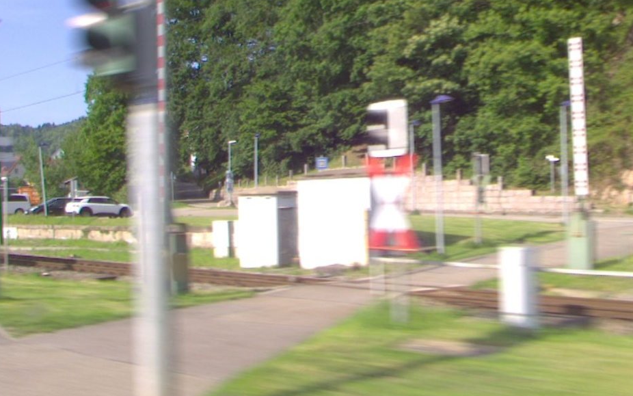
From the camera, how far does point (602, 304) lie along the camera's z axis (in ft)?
40.3

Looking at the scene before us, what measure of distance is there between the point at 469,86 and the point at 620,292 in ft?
98.7

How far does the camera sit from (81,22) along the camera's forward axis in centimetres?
495

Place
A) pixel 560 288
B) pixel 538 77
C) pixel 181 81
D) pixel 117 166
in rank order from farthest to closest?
pixel 181 81, pixel 117 166, pixel 538 77, pixel 560 288

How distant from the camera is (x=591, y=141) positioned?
37.5 m

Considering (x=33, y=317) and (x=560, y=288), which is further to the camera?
(x=560, y=288)

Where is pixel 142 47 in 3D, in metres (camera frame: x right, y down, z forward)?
(-1.18, -0.99, 4.75)

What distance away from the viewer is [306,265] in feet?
68.7

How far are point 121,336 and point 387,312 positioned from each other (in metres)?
3.53

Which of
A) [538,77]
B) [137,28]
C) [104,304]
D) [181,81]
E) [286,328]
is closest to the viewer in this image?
[137,28]

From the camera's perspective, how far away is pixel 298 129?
66417 mm

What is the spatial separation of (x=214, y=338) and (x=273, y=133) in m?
53.9

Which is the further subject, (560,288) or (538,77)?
(538,77)

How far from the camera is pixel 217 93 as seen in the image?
3000 inches

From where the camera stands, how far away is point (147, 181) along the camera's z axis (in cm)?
473

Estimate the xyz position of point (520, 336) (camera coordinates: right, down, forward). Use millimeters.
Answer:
(2394, 1560, 7660)

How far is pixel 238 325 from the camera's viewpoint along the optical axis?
9.78 m

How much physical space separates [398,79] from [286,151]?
22584 millimetres

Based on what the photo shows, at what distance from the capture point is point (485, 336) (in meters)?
7.93

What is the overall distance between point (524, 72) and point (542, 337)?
1431 inches

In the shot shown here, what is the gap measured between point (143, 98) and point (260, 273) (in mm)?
16042

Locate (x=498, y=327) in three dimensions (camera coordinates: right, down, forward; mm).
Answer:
(2221, 1520, 7992)

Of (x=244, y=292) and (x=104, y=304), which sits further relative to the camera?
(x=244, y=292)
